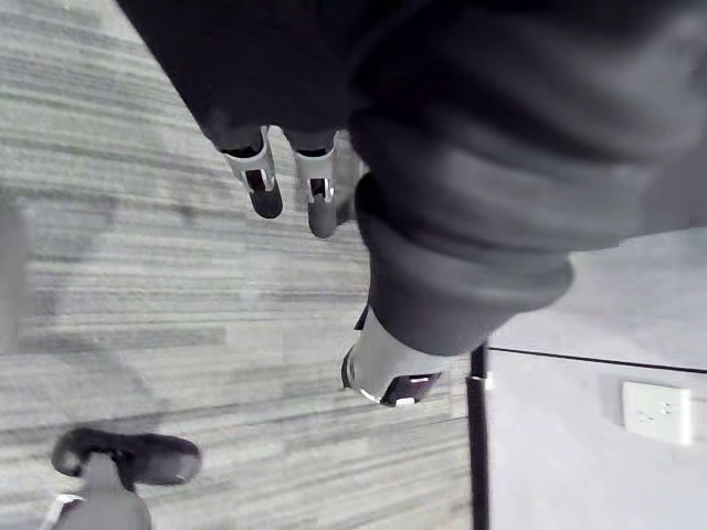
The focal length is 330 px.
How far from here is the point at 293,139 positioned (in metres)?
0.130

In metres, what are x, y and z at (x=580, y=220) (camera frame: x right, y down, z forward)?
(0.041, -0.011, 0.063)

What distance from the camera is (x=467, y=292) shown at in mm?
74

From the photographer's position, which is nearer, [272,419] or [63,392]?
[63,392]

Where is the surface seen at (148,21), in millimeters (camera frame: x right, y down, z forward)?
(-50, -61, 79)

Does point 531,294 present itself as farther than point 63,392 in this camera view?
No

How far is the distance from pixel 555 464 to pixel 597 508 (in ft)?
0.287

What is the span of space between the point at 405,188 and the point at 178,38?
6.9 cm

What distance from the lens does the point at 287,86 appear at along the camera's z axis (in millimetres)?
77

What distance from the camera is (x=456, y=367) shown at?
2.611 feet

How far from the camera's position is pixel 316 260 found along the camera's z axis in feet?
2.122

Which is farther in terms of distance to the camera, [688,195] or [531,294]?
[688,195]

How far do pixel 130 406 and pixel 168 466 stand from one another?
10.9cm

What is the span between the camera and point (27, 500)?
1.420ft

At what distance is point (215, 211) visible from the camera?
567mm

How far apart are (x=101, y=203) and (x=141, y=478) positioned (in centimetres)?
41.1

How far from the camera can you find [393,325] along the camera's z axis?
0.097 m

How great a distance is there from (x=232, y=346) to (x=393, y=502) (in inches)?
18.30

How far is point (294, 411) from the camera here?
2.007 ft

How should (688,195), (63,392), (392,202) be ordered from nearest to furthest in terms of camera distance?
1. (392,202)
2. (688,195)
3. (63,392)

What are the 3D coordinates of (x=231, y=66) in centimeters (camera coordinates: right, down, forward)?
(-3.0, -4.8, 7.7)

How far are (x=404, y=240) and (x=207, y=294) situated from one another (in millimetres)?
553

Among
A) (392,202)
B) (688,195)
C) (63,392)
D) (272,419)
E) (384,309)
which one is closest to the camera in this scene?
(392,202)
